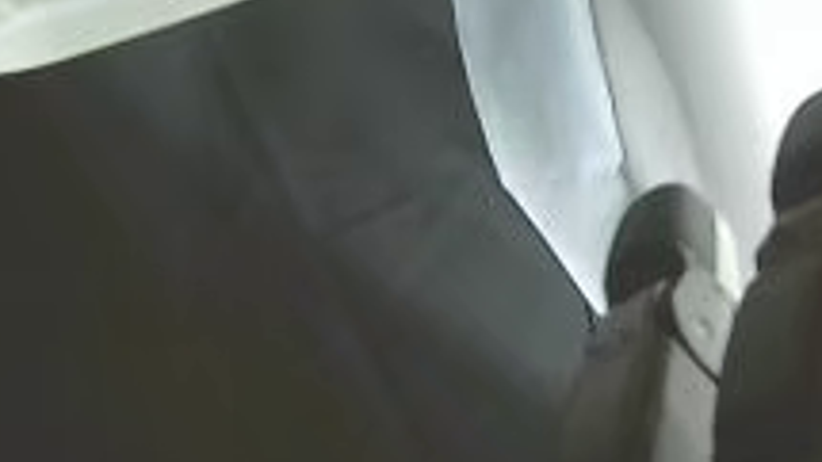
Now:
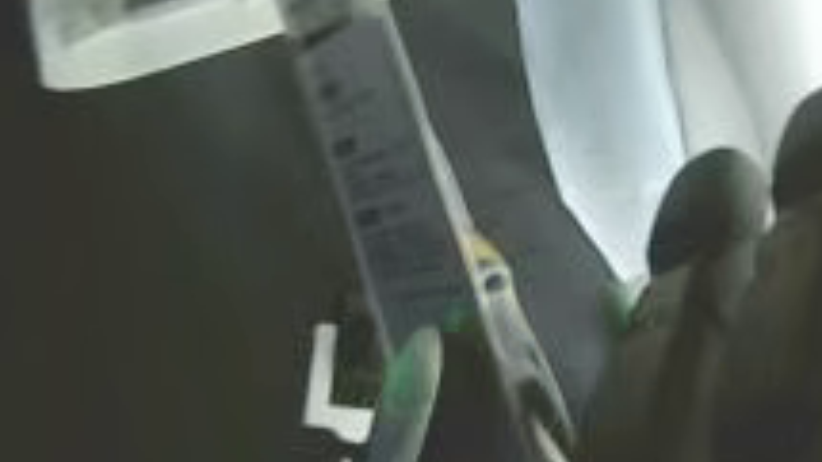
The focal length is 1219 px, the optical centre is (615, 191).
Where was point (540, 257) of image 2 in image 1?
[486, 245]
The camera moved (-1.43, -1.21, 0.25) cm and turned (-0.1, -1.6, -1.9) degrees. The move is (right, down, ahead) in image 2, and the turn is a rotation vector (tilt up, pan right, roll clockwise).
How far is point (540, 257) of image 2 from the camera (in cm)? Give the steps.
Same point in image 1: (486, 245)
Lens distortion: small
Without the rotation = (486, 245) rotated by (0.1, 1.6, 1.9) degrees = (519, 239)
Parallax in x = 519 − 540 = -21 px
Pixels from centre = 519 − 615 = -96 px
Depth = (focal length × move right − pixels from centre × move ahead) ÷ parallax = (1219 × (-1.43) − (-96) × 0.25) ÷ (-21) = (-1743.17 − (-24)) ÷ (-21) = -1719.17 ÷ (-21) = 81.9 cm
